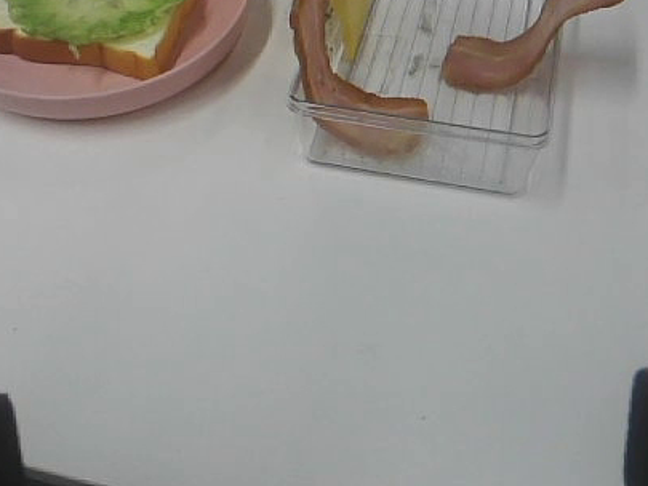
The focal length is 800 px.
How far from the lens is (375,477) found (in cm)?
33.4

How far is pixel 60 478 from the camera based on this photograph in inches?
13.32

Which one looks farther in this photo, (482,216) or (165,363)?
(482,216)

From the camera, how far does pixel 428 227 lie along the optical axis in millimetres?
409

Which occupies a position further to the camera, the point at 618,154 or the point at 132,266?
the point at 618,154

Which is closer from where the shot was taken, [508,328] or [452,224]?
[508,328]

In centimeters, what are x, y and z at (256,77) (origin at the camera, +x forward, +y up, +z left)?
(47.8, 10.0, 4.0)

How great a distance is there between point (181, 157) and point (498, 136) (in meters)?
0.173

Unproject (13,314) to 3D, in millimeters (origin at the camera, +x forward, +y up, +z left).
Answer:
(386, -34, 150)

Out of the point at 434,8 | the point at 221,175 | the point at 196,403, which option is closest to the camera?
the point at 196,403

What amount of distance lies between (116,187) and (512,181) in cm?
21.1

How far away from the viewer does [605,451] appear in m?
0.338

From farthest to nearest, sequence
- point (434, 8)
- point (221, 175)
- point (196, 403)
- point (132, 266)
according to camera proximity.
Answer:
point (434, 8) → point (221, 175) → point (132, 266) → point (196, 403)

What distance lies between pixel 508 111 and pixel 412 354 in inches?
6.58

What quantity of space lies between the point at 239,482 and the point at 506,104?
0.258 metres

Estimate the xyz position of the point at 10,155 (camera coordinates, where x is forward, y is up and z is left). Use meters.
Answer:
(0.447, 0.049, 0.176)

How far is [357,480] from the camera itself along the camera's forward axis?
0.334 meters

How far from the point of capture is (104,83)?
47.0cm

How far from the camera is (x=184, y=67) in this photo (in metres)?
0.449

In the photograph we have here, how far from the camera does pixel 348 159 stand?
0.430 meters

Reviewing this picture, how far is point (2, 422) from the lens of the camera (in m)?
0.112

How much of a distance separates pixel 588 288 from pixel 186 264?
196 millimetres

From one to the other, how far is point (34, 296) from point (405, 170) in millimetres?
199
